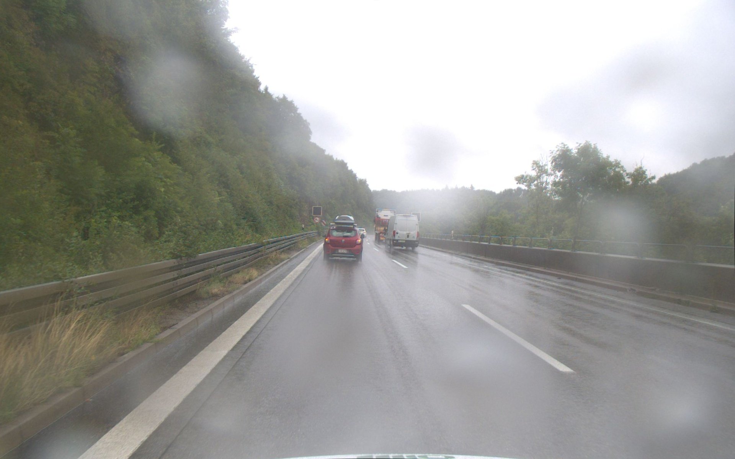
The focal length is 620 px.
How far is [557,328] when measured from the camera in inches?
385

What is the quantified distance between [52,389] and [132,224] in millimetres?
8251

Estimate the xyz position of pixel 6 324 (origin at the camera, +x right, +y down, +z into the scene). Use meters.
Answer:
(-3.10, 0.80, 5.22)

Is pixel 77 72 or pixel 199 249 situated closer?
pixel 199 249

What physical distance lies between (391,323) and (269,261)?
13.4m

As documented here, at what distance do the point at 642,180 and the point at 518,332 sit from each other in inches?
1600

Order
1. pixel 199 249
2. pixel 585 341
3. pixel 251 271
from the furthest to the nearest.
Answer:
pixel 251 271 → pixel 199 249 → pixel 585 341

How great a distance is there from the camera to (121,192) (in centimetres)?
1522

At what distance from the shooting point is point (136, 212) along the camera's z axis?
15435 millimetres

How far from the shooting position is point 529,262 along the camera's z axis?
26.5 m

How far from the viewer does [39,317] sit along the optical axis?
5738 millimetres

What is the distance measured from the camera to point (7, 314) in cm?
528

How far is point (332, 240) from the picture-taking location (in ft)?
85.8

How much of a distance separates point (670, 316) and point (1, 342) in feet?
35.3

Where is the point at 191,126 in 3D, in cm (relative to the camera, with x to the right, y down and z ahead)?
(-953, -497, 3237)

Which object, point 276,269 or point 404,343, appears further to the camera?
point 276,269

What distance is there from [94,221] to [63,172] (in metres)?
2.17

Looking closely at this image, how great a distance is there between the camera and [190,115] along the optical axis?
3267 cm

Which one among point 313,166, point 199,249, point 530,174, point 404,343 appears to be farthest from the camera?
point 313,166

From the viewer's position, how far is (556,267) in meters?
23.5

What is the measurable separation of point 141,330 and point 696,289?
40.3 ft

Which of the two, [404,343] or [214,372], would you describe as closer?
[214,372]

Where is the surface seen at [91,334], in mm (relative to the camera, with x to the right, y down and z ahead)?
(-2841, 1046, 6221)
